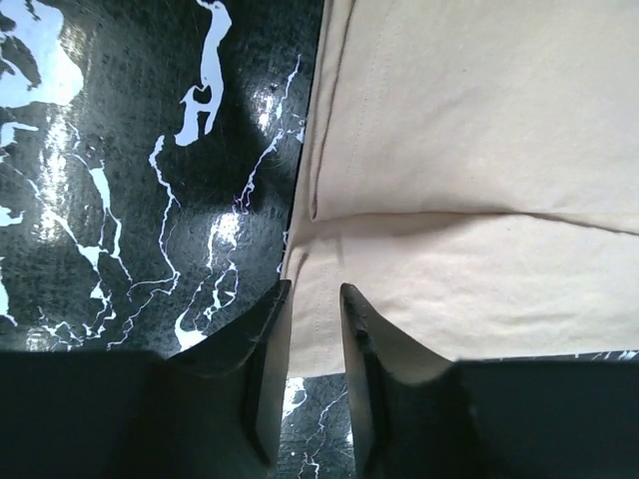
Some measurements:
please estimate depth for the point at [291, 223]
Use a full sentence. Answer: In camera coordinates, the point at [291, 223] has a depth of 0.185m.
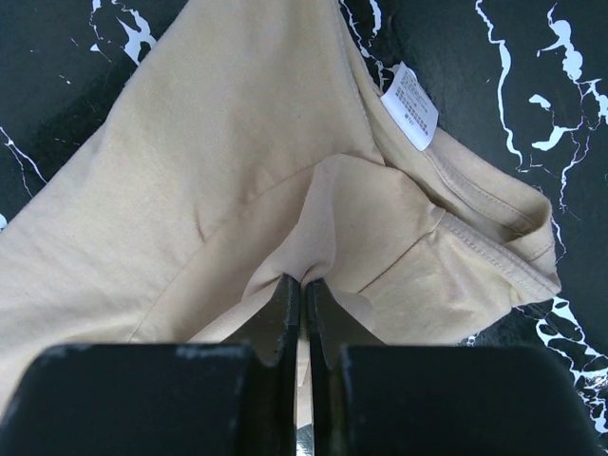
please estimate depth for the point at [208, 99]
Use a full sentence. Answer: In camera coordinates, the point at [208, 99] has a depth of 0.174m.
